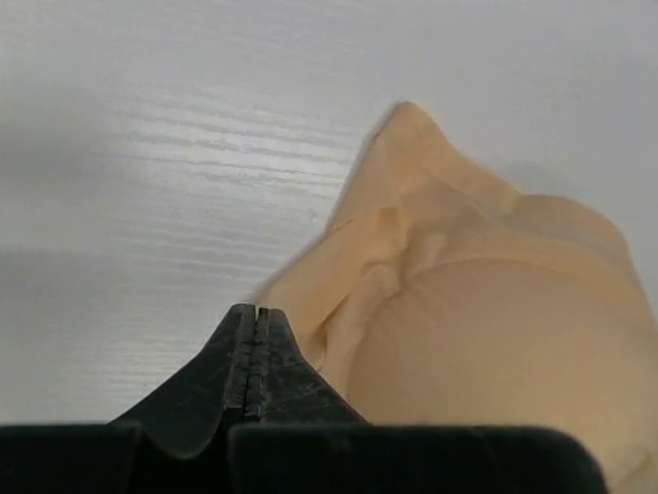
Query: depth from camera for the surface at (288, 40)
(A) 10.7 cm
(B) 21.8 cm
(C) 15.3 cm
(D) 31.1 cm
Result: B
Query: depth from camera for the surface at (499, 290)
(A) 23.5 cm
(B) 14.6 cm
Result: A
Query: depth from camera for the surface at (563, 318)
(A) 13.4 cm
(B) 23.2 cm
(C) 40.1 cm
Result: B
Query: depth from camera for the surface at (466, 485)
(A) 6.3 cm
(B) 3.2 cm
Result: B
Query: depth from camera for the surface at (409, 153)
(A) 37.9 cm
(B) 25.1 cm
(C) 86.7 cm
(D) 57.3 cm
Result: B
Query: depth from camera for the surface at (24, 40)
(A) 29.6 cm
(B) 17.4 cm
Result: B
